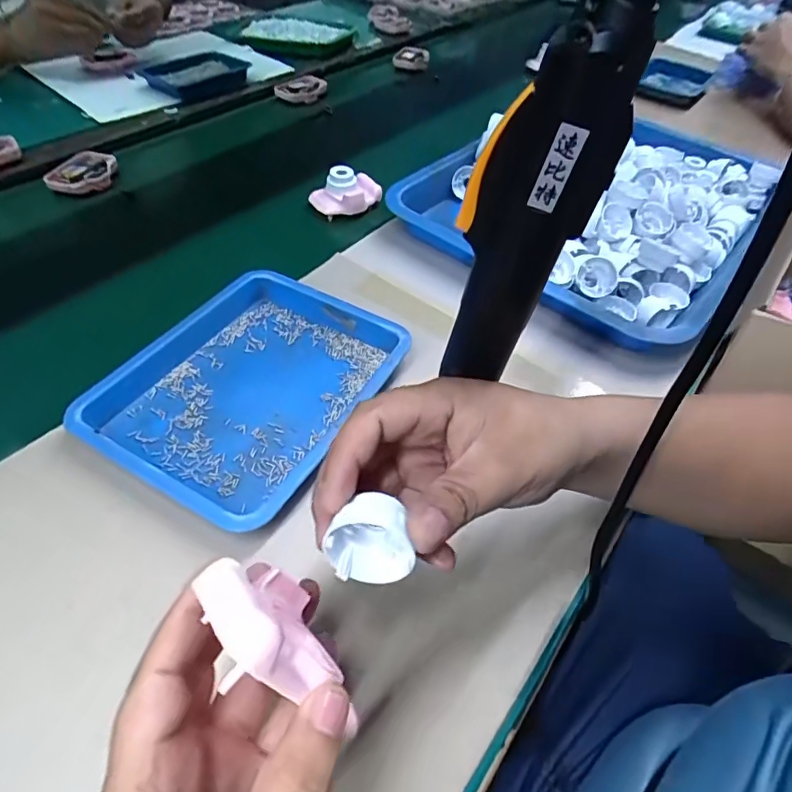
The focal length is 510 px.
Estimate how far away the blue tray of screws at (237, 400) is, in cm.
39.7
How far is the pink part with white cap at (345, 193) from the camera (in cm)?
60.6
